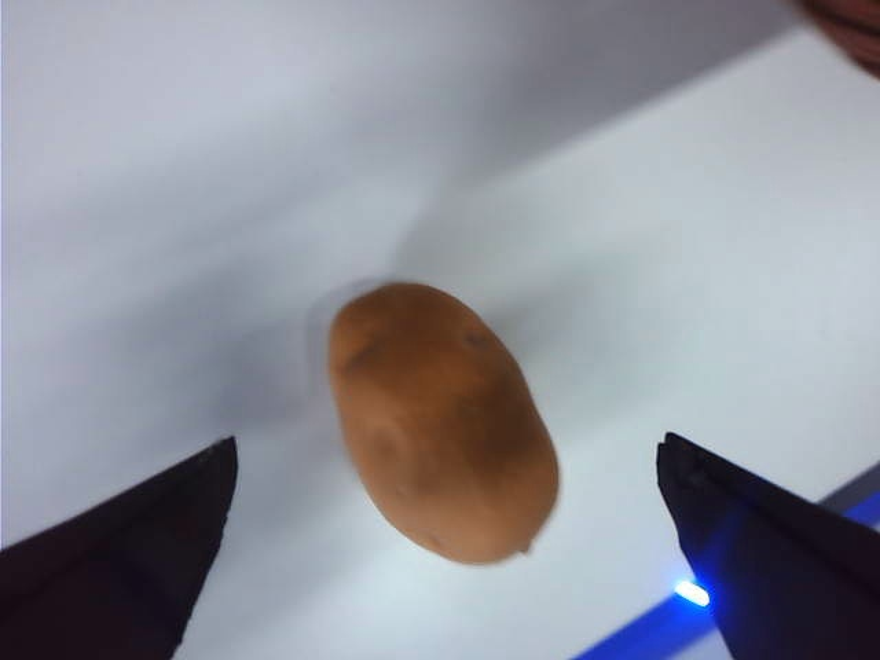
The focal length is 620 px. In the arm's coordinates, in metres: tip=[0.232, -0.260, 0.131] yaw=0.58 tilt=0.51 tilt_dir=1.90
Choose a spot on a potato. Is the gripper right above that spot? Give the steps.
Potato: at (442, 421)
Going straight down, the gripper lands at: (434, 449)
Error right in the image ≈ 0.002 m
Error up in the image ≈ 0.007 m
Image right, in the arm's axes = (cos(yaw), sin(yaw)) = (cos(0.58), sin(0.58)) = (0.836, 0.548)
Image up, in the arm's axes = (-sin(yaw), cos(yaw)) = (-0.548, 0.836)
Move = error right · image right + error up · image up = 0.002 · (0.836, 0.548) + 0.007 · (-0.548, 0.836) = (-0.002, 0.007) m
Goal = tip + move = (0.232, -0.260) + (-0.002, 0.007) = (0.230, -0.253) m
Length of the move = √((-0.002)² + 0.007²) = 0.007 m
Lined up (within 0.02 m)? 0.007 < 0.02, so yes
